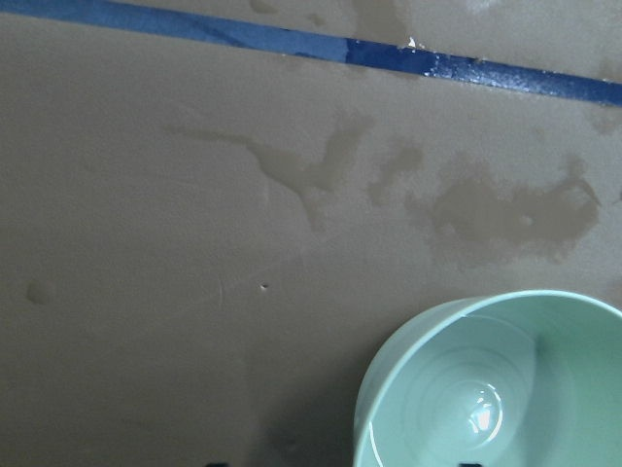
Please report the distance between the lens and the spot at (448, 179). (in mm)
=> 185 mm
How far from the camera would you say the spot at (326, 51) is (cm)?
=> 17.6 cm
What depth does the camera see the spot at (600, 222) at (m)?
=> 0.194 m
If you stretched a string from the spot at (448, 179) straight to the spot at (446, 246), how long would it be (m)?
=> 0.027 m
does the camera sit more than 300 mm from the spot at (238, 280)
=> No
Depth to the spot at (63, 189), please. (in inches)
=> 6.4 in
